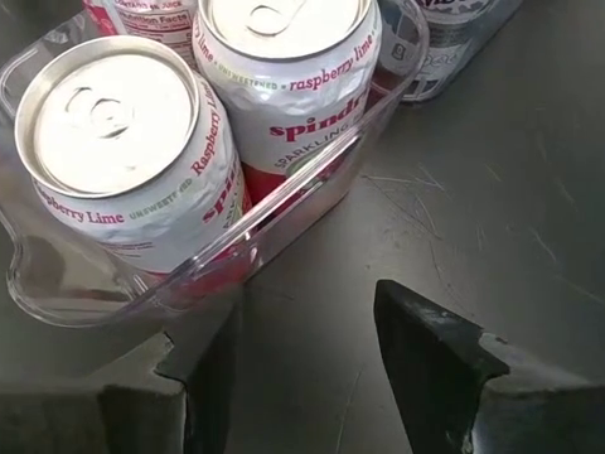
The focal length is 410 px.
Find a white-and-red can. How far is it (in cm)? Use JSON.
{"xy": [130, 158], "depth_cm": 11.2}
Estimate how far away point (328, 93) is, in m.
0.128
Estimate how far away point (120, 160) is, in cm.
11.2
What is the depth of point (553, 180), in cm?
23.6
